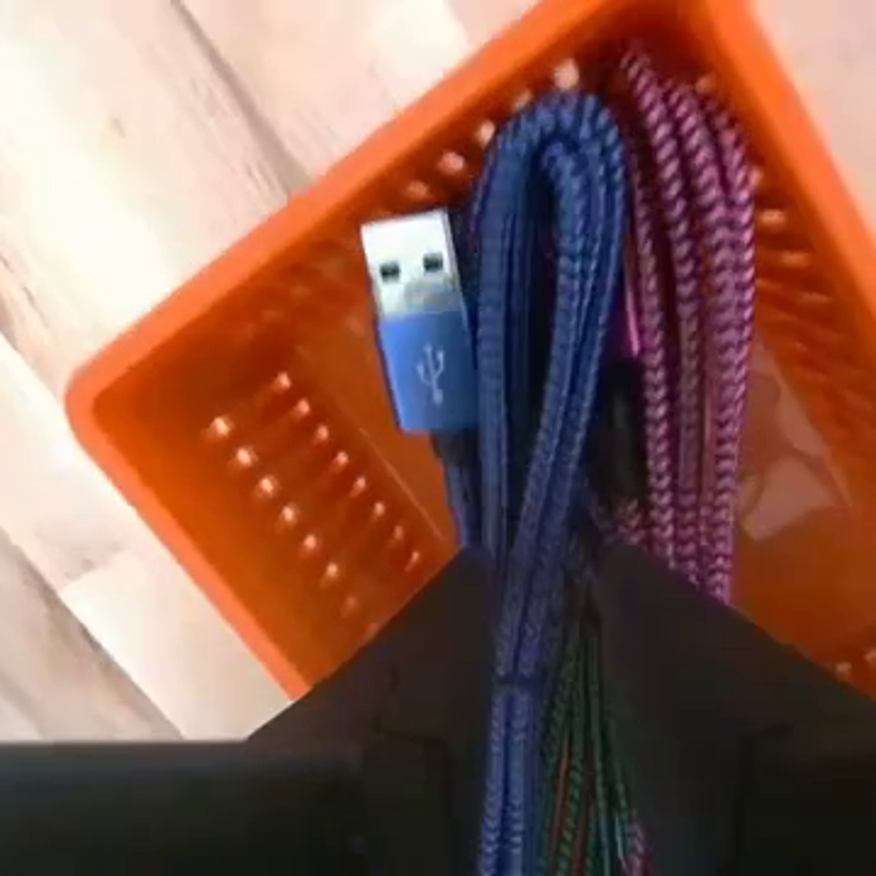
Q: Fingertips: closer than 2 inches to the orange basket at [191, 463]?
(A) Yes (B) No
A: B
